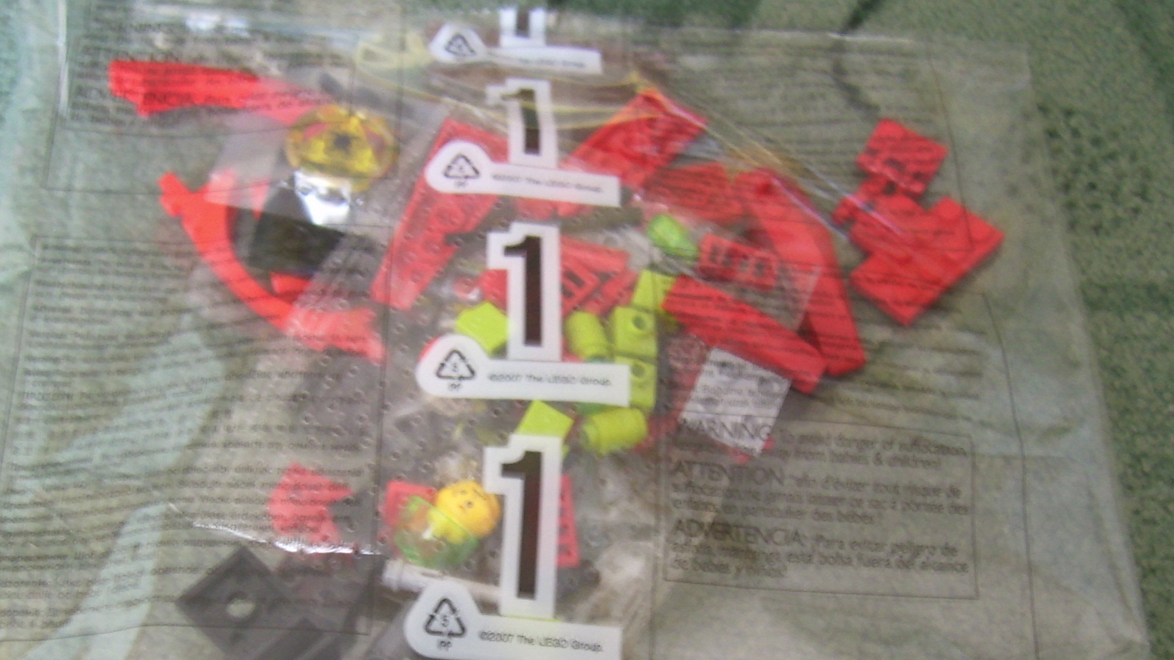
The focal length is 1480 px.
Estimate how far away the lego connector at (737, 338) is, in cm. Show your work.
Edges: (666, 294), (823, 373)
True span ≈ 3.5 cm
Span in pixels = √((823 - 666)² + (373 - 294)²) = 176 px
Depth = focal length × true span / span in pixels = 1480 × 3.5 / 176 = 29.4 cm
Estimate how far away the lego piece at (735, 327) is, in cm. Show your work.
Edges: (667, 294), (823, 372)
True span ≈ 3.5 cm
Span in pixels = √((823 - 667)² + (372 - 294)²) = 174 px
Depth = focal length × true span / span in pixels = 1480 × 3.5 / 174 = 29.8 cm
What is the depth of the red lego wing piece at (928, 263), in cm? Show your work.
Edges: (852, 285), (950, 198)
True span ≈ 2.8 cm
Span in pixels = √((950 - 852)² + (285 - 198)²) = 131 px
Depth = focal length × true span / span in pixels = 1480 × 2.8 / 131 = 31.6 cm
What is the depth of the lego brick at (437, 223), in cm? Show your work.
Edges: (482, 128), (404, 309)
True span ≈ 3.9 cm
Span in pixels = √((482 - 404)² + (309 - 128)²) = 197 px
Depth = focal length × true span / span in pixels = 1480 × 3.9 / 197 = 29.3 cm
